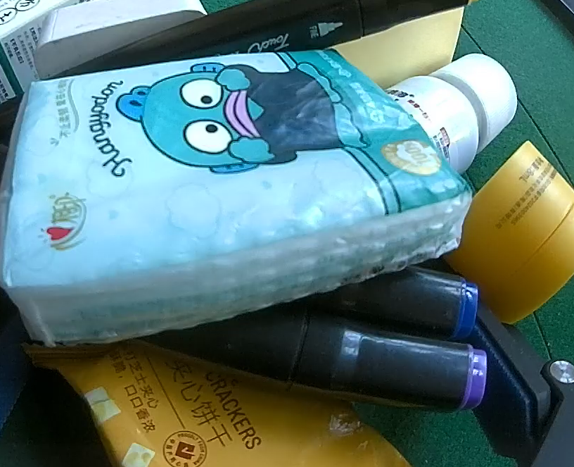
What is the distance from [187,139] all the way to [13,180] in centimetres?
3.1

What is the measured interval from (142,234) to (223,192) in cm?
1.4

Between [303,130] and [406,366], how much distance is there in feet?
0.150

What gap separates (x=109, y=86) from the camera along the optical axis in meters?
0.075

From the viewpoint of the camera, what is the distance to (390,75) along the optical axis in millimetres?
117

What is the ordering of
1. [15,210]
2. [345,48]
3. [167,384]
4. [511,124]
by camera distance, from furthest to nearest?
[511,124], [345,48], [167,384], [15,210]

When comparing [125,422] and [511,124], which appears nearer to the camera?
[125,422]

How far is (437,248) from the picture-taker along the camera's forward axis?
0.076 m

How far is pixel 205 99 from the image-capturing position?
0.075m

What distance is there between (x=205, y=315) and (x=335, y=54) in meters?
0.063

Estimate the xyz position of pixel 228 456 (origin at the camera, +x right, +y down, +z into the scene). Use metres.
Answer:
(-0.010, 0.043, 0.074)

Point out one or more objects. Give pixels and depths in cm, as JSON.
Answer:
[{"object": "blue tissue pack", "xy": [220, 188], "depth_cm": 6.5}, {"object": "yellow cracker packet", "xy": [234, 463], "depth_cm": 7.3}, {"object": "yellow jar", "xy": [530, 237], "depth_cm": 9.4}, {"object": "long marker", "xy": [297, 19], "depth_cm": 8.9}]

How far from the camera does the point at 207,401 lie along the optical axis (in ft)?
0.257

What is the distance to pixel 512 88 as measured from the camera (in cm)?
12.6

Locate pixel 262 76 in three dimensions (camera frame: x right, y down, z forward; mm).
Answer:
(-5, -31, 81)

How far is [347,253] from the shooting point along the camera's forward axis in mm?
67

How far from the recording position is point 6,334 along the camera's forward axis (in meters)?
0.078

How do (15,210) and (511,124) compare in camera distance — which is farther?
(511,124)
